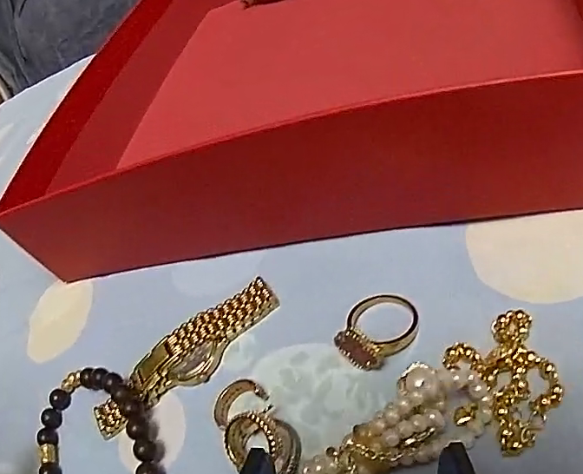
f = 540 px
Q1. Please report the distance between the lens and point (177, 179).
A1. Around 16 cm.

Q2. If you measured from the camera, would point (330, 157) or point (441, 34) be closer?
A2. Point (330, 157), by the look of it.

Q3. What's the length of the vector from point (330, 267) to point (225, 181)?
A3. Estimated: 4 cm.

Q4. Looking at this photo, what's the depth of point (330, 267)?
A4. It's about 17 cm away.

Q5. dist point (457, 389) to point (330, 157)?
A5. Looks like 7 cm.

